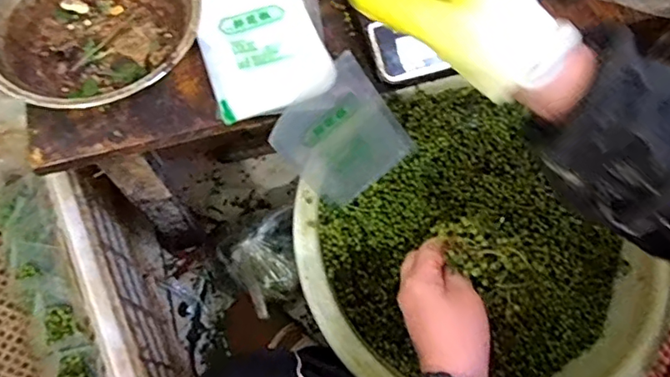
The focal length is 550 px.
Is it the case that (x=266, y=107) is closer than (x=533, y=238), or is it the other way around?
(x=266, y=107)

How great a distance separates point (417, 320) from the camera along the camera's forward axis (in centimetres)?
42.1

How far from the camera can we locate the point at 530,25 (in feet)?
0.965

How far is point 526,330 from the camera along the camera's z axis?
596 mm

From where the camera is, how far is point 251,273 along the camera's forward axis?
2.612 feet

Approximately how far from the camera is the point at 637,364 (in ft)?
1.757

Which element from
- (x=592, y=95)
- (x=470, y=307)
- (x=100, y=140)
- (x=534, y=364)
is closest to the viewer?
(x=592, y=95)

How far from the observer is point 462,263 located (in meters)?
0.436

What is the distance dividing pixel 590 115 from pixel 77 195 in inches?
21.39

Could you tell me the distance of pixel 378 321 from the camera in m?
0.594

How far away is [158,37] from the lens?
0.533 metres

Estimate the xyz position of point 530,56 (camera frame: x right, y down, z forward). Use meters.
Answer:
(0.107, -0.072, 0.292)

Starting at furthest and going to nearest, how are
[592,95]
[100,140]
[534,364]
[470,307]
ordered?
[534,364] > [100,140] > [470,307] > [592,95]

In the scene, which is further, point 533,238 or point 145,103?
point 533,238

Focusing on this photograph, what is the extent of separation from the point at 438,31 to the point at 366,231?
0.314m

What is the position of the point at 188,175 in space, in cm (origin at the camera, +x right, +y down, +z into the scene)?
(-24.3, -2.5, 93.0)

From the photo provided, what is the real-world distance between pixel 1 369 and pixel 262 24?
0.483 metres

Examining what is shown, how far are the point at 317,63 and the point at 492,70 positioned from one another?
24.1 centimetres

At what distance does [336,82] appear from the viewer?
0.508 m

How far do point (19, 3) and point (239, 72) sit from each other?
0.210 metres

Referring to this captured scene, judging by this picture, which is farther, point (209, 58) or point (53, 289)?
point (53, 289)

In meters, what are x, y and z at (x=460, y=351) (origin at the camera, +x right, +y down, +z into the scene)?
(0.087, 0.110, 0.395)

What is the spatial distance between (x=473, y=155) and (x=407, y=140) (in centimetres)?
10.1
